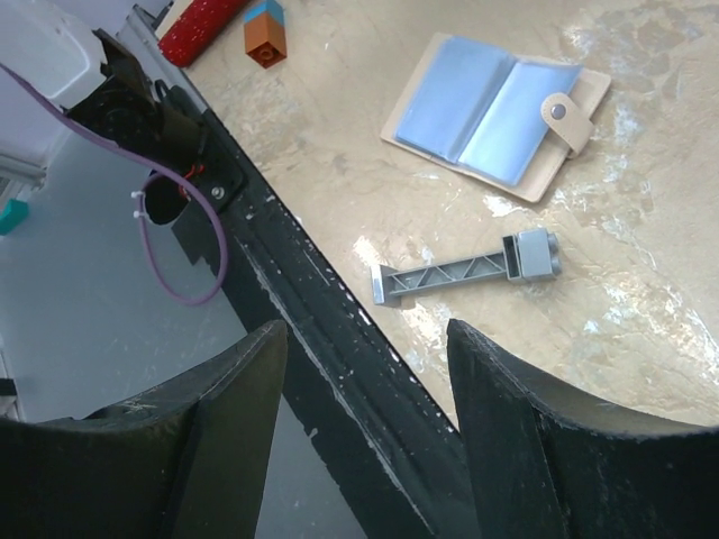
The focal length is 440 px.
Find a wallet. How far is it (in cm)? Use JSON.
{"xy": [498, 117], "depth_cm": 33.8}
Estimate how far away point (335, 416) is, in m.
0.38
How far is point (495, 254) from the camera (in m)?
0.32
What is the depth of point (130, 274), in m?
0.55
